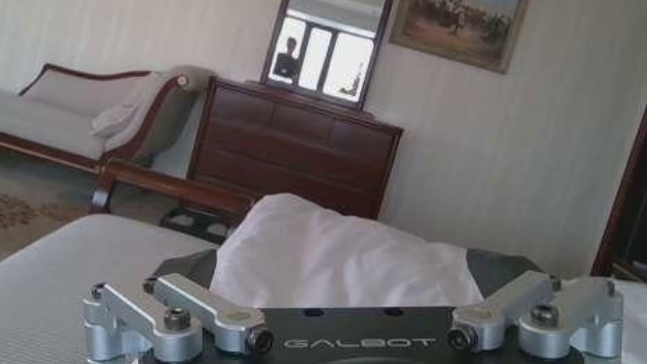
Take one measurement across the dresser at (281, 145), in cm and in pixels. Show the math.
Real size ≈ 114.1 cm
Opposite edges: (199, 125), (389, 172)
Apparent size = √((389 - 199)² + (172 - 125)²) = 196 px
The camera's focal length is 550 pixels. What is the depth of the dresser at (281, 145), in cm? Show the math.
Depth = focal length × real size / apparent size = 550 × 114.1 / 196 = 320.2 cm
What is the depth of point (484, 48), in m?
3.631
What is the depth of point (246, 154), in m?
3.234
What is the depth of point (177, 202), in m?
3.475
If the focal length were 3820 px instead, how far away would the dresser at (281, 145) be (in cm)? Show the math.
Depth = focal length × real size / apparent size = 3820 × 114.1 / 196 = 2223.8 cm
